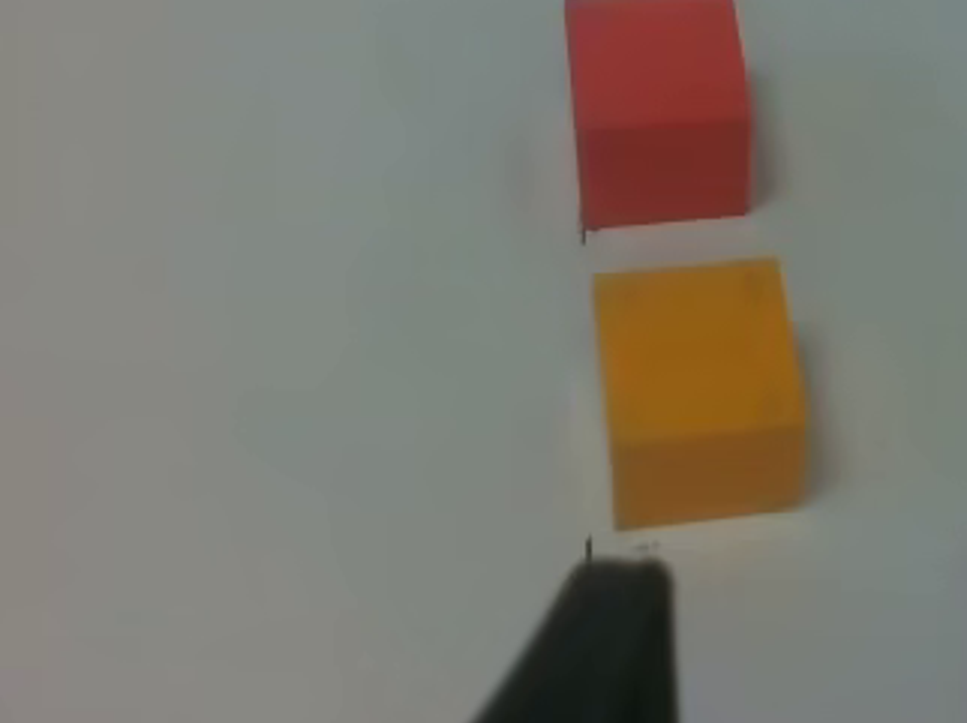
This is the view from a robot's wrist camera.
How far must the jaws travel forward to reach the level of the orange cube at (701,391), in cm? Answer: Roughly 21.7 cm
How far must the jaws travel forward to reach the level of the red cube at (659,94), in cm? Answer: Roughly 28.1 cm
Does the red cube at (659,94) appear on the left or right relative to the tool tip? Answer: Left
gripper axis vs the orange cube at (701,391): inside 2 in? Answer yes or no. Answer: No
